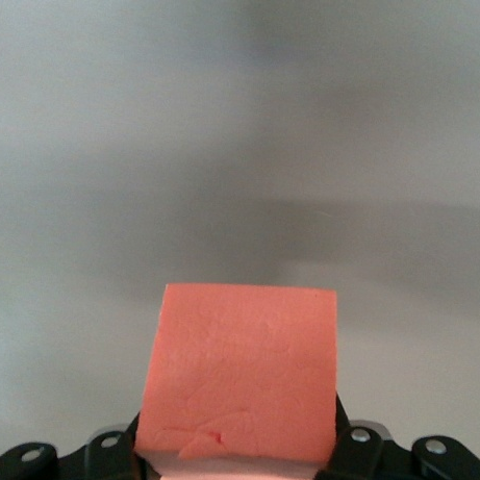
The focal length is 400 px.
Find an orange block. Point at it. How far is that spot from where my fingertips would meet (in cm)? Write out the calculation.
Where the fingertips would meet: at (246, 398), depth ≈ 16.4 cm
Orange block: at (242, 379), depth ≈ 13.8 cm
Forward = object depth − fingertip depth = 13.8 − 16.4 = -2.6 cm
Right of the fingertips ≈ 0.0 cm
Down from the fingertips ≈ -1.6 cm
Straight-line distance = √(forward² + right² + down²) = √((-2.6)² + 0.0² + (-1.6)²) = 3.1 cm
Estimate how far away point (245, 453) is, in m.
0.124
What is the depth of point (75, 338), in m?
0.401
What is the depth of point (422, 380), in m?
0.292
